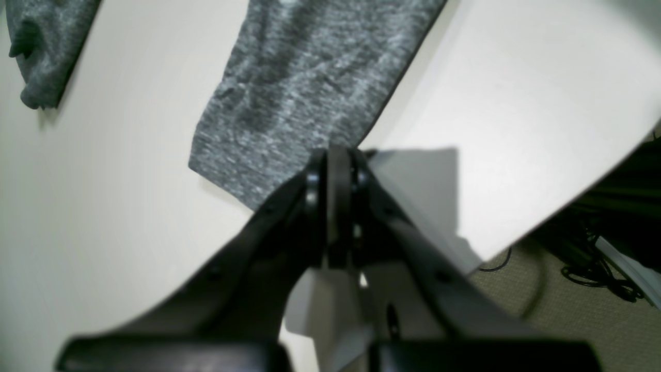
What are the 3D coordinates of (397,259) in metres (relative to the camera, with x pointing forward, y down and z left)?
(0.072, 0.018, -0.016)

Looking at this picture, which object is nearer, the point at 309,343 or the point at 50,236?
the point at 309,343

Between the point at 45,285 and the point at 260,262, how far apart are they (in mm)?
289

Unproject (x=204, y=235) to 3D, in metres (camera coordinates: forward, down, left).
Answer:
(0.168, 0.028, 0.079)

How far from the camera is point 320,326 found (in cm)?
13.7

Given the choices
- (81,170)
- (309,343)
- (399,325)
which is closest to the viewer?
(399,325)

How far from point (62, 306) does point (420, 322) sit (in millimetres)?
306

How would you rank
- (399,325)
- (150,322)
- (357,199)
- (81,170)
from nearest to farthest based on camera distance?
(150,322) < (399,325) < (357,199) < (81,170)

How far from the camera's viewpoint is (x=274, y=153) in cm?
14.5

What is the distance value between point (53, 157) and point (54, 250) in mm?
76

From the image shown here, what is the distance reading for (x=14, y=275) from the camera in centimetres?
25.2

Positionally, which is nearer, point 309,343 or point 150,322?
point 150,322

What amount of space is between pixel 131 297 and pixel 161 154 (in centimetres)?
10.7

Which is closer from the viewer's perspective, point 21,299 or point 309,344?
point 309,344

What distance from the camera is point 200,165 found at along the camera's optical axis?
0.497 ft

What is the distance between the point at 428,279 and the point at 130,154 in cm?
20.3

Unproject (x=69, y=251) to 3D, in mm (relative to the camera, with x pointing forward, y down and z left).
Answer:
(218, 50, 210)

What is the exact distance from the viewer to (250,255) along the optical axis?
0.07m

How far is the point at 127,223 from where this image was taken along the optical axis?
0.625 feet

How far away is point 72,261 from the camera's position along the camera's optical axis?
0.22m

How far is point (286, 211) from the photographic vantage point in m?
0.09

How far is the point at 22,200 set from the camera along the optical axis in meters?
0.23

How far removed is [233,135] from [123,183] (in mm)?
102
